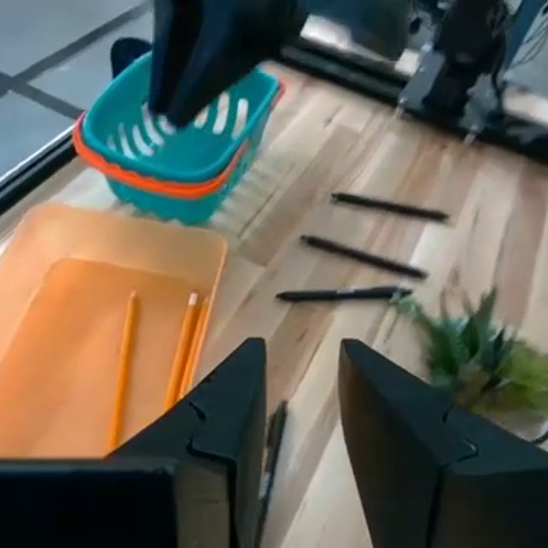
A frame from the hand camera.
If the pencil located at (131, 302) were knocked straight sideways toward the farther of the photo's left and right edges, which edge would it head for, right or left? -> right
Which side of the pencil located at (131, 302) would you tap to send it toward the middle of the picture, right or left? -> left
